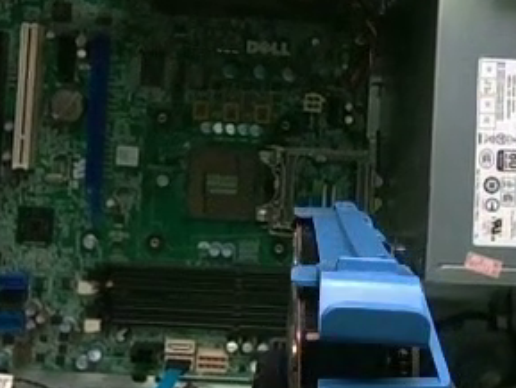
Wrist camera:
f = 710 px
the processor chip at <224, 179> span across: 43 millimeters
